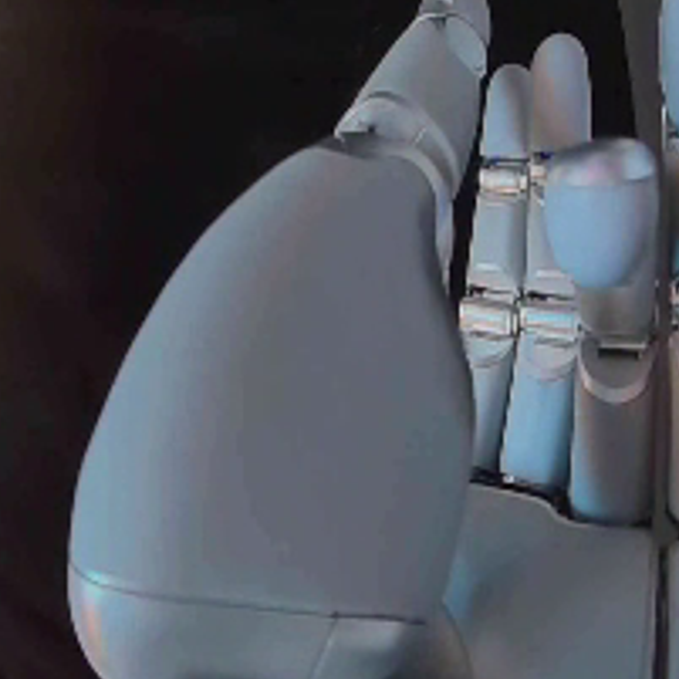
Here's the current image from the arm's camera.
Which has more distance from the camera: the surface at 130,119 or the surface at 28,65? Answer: the surface at 28,65
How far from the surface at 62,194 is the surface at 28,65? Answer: approximately 432 millimeters
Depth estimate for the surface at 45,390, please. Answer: approximately 864 millimeters
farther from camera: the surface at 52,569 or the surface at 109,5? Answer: the surface at 109,5
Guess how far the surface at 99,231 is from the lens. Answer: approximately 856 millimeters
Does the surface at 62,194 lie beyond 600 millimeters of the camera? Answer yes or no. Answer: yes
